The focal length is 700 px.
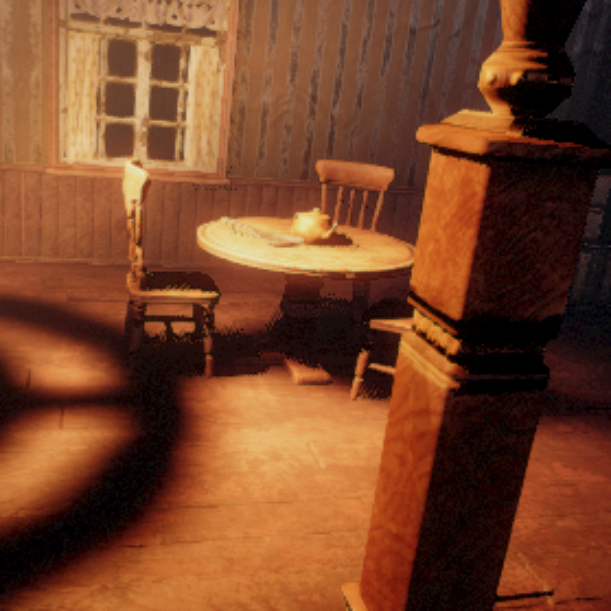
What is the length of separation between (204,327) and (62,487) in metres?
1.42

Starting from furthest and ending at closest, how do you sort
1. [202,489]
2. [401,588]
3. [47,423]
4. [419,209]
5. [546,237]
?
1. [419,209]
2. [47,423]
3. [202,489]
4. [401,588]
5. [546,237]

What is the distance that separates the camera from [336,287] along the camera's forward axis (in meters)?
6.49

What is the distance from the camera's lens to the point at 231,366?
14.5 ft

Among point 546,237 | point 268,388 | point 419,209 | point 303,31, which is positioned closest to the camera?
point 546,237

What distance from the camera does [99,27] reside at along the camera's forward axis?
18.8 ft

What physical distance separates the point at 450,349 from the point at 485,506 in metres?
0.46

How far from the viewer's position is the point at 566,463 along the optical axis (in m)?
3.72

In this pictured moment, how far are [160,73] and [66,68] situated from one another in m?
7.20

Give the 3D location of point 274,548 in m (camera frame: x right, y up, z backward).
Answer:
(-0.13, -0.95, -2.72)

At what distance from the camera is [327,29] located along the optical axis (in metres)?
6.37

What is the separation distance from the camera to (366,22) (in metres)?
6.45

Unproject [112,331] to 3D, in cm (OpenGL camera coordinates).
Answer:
(-134, -18, -475)

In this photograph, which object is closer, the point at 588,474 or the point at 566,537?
the point at 566,537

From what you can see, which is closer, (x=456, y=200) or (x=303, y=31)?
(x=456, y=200)

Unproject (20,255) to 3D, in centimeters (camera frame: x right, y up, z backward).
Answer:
(-256, 45, -612)

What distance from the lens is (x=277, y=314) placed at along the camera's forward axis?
5542 mm

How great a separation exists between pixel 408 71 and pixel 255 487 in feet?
15.9

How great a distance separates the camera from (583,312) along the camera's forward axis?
666 centimetres

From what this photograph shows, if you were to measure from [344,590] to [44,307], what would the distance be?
359 cm

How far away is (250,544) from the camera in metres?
2.73

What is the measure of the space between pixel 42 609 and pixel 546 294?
1840mm

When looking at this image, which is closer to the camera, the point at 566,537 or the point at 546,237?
the point at 546,237
